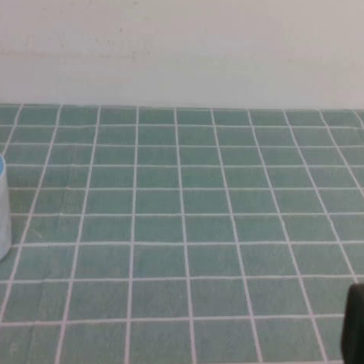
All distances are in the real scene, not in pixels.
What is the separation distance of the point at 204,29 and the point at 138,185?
0.651 ft

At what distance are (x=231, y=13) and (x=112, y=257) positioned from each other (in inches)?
11.92

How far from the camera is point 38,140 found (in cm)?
51.3

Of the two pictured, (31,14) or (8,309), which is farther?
(31,14)

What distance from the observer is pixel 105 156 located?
502mm

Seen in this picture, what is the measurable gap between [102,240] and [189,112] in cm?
23.4

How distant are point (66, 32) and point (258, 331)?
375 mm

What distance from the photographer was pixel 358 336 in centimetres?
10.0

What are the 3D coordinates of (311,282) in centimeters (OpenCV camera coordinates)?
(11.0, 8.5, 39.3)

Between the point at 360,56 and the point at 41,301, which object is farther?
the point at 360,56

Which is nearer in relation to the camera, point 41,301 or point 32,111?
point 41,301

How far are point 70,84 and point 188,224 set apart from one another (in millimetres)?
244

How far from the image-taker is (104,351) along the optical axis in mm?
331

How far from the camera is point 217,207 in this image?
1.493ft

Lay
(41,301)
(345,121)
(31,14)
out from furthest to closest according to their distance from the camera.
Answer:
(345,121), (31,14), (41,301)

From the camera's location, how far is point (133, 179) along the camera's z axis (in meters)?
0.48

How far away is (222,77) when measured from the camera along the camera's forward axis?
1.868ft

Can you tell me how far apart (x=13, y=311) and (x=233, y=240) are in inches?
7.53

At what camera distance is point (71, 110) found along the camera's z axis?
22.25 inches

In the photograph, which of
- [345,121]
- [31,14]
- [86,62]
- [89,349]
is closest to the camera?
[89,349]

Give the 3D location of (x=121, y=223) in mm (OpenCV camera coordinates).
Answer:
(-55, 39, 428)

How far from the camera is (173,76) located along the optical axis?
564mm

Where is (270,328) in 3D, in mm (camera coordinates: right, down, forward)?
(68, 112, 356)
